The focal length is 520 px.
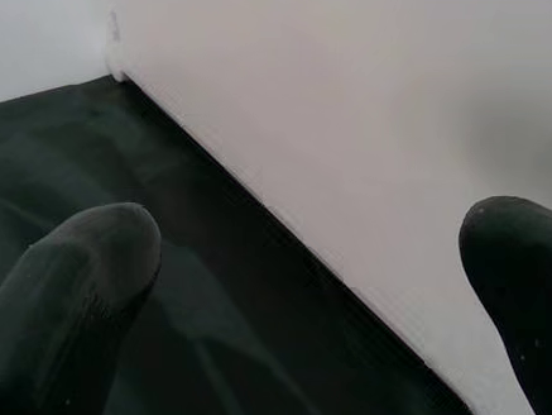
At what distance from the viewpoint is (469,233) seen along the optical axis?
96mm

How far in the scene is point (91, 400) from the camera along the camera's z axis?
0.230ft

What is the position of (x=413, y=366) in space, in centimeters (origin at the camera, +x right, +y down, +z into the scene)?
(6.7, 7.7, 25.6)

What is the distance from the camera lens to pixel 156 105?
1.544 feet

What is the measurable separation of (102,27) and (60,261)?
1.481ft

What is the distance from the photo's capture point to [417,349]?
0.26 meters

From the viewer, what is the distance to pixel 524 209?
0.09 meters

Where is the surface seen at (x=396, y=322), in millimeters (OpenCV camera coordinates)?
(60, 57, 263)

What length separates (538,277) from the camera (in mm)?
76

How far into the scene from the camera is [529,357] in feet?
0.26

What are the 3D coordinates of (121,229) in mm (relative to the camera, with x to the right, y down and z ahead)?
(-25, 4, 84)

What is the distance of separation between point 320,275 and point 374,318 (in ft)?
0.13

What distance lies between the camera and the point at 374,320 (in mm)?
274

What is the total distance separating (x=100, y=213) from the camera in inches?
3.35
